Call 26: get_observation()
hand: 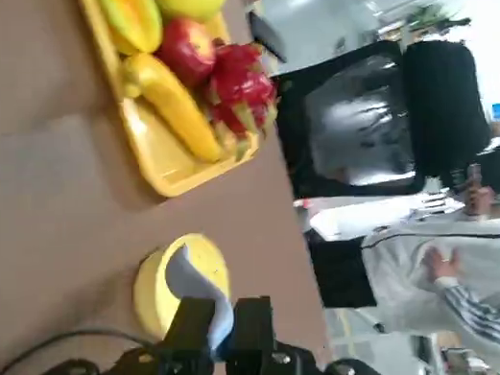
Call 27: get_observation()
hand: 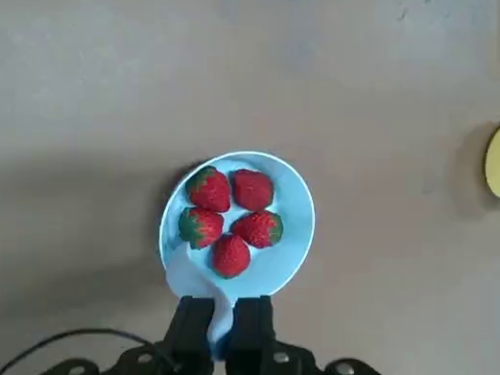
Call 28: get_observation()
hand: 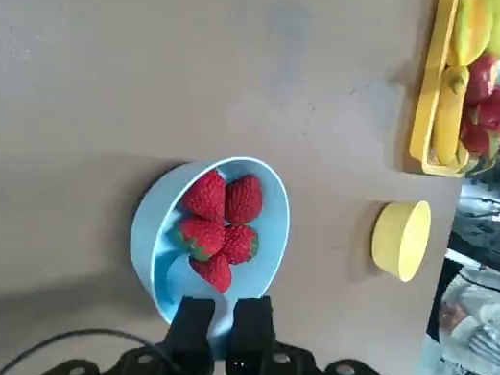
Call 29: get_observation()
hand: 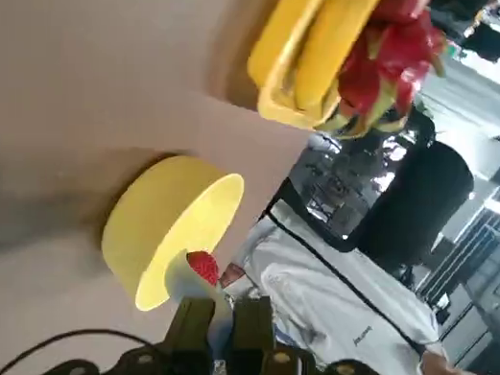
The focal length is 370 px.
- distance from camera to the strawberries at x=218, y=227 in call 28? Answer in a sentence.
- The strawberries at x=218, y=227 in call 28 sits about 24.6 cm away.
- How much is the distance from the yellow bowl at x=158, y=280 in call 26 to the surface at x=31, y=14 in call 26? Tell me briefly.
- Somewhere around 27.6 cm.
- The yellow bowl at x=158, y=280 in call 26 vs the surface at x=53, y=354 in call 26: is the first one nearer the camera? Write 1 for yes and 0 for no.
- 0
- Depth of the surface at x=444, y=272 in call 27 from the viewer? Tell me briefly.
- 45.0 cm, roughly.
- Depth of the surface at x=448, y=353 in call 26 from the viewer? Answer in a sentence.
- The surface at x=448, y=353 in call 26 sits about 231.1 cm away.
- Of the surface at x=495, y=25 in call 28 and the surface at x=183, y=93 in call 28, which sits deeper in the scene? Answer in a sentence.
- The surface at x=495, y=25 in call 28 is farther.
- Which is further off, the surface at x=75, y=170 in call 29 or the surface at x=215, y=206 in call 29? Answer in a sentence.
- The surface at x=215, y=206 in call 29 is the farther one.
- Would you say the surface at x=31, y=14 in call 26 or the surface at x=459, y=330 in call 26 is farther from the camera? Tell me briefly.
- The surface at x=459, y=330 in call 26.
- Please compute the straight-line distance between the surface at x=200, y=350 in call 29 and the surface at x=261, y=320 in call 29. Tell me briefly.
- Around 2.8 cm, point to point.
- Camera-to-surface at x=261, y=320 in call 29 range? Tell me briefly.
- Depth: 12.8 cm.
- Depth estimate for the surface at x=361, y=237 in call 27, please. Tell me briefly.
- Maybe 38.2 cm.
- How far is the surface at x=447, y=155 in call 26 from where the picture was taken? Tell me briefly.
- 110.8 cm, roughly.
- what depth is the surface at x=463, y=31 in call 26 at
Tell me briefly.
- Maybe 565.4 cm.
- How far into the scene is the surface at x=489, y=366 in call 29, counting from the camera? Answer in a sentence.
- The camera is 469.9 cm from the surface at x=489, y=366 in call 29.
